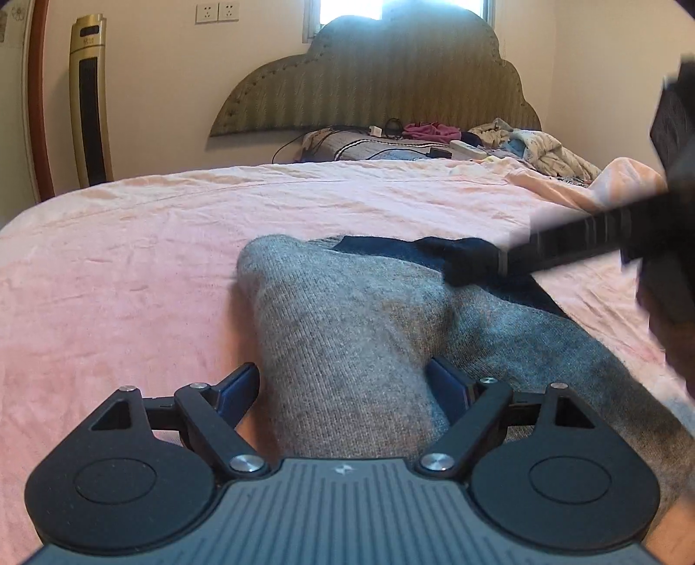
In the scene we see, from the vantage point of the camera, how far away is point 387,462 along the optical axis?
6.0 cm

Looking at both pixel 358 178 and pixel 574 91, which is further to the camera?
pixel 574 91

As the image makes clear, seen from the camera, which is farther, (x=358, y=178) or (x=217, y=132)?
(x=217, y=132)

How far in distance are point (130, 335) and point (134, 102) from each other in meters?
1.208

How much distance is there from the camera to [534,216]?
1.378ft

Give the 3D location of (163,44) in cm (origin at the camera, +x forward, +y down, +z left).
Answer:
(80.8, -91.2, 66.6)

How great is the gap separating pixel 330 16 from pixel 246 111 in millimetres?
578

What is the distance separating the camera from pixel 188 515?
41mm

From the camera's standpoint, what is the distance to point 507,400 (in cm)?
8.5

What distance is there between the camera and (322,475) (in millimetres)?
57

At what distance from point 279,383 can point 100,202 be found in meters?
0.461

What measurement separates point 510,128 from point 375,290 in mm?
1729

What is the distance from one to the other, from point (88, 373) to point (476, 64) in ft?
6.283

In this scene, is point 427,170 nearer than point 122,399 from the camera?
No

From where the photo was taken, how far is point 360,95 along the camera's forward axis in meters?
1.222

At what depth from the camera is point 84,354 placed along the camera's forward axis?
0.153 metres

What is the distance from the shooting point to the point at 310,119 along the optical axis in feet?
3.957

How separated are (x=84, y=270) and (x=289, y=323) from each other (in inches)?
9.26

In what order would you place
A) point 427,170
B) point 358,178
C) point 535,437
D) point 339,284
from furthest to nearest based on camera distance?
point 427,170
point 358,178
point 339,284
point 535,437

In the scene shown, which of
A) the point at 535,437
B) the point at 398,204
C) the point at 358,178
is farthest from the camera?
the point at 358,178

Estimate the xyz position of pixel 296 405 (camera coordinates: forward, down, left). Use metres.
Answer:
(0.110, 0.041, 0.016)

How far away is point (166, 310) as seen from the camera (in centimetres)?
20.1

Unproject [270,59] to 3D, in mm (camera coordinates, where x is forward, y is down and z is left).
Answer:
(1018, -903, 282)
